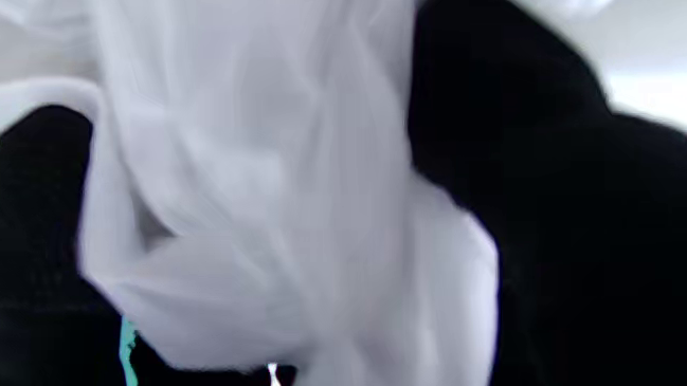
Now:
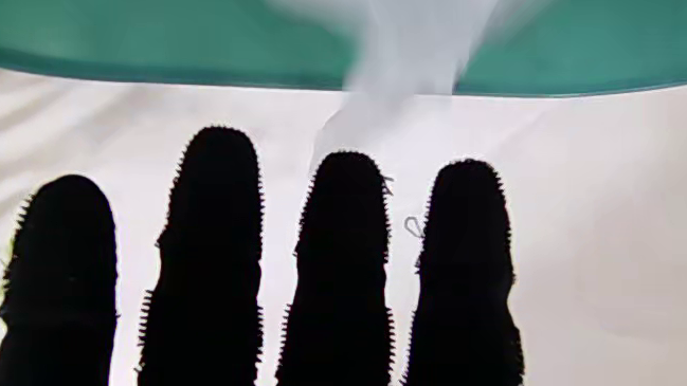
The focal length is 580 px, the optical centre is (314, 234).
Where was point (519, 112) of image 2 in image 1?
out of view
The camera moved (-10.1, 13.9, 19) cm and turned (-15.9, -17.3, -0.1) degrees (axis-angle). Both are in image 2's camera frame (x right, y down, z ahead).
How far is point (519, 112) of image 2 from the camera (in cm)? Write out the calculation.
In image 1: out of view, so can't triangulate
Depth ≈ 49.1 cm
